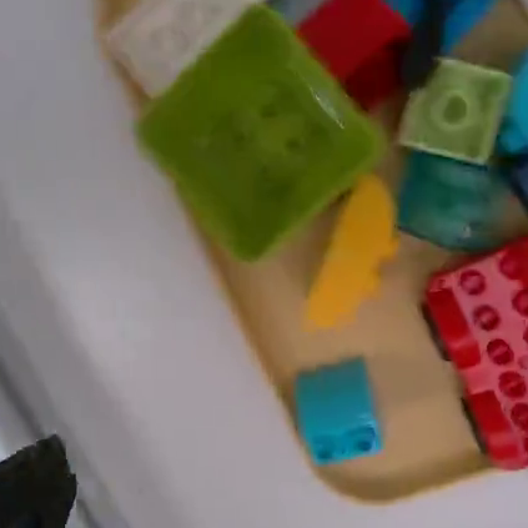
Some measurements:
Given the wrist camera frame, should the end effector be moved up or down to point directly at the green square block at pixel (261, 132)? -> up
Would the gripper still be short of the teal block at pixel (446, 204) after advancing 6 cm in the direction it points? Yes or no? -> yes
The teal block at pixel (446, 204): lateral and vertical shift needed to align the TCP? -> right: 5 cm; up: 2 cm
How far do the fingertips need to slide left or right to match up with the green square block at pixel (261, 132)? -> left: 2 cm
Given the gripper's current pointing direction, how far ahead of the fingertips is the green square block at pixel (261, 132)? -> 13 cm
